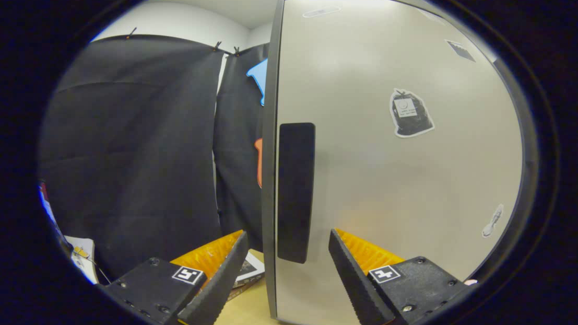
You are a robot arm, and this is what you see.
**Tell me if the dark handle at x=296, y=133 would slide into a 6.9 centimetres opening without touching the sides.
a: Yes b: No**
a

